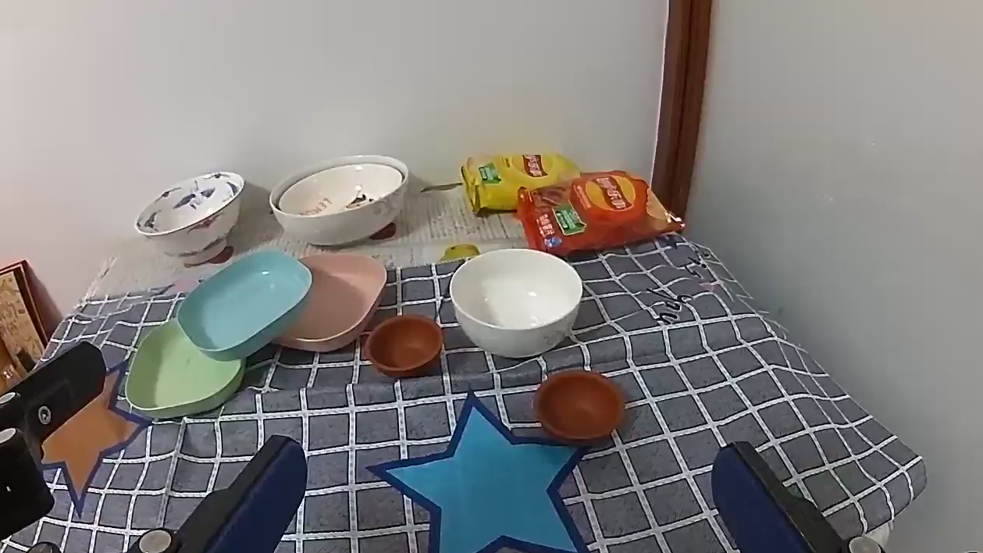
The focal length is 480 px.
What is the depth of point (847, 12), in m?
0.361
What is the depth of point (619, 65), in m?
0.698
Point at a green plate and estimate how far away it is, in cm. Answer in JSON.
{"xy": [171, 380], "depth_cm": 41.5}
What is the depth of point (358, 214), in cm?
55.7
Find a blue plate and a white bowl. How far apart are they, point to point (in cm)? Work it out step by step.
Blue plate: at (254, 296), depth ~ 46.7 cm
White bowl: at (514, 299), depth ~ 48.6 cm
Difference in the image plane ~ 27.9 cm
Depth difference = 48.6 - 46.7 = 1.9 cm
Straight-line distance = sqrt(difference in the image plane**2 + depth difference**2) = sqrt(27.9**2 + 1.9**2) = 28.0 cm
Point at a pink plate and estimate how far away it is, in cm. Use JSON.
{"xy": [349, 282], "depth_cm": 53.0}
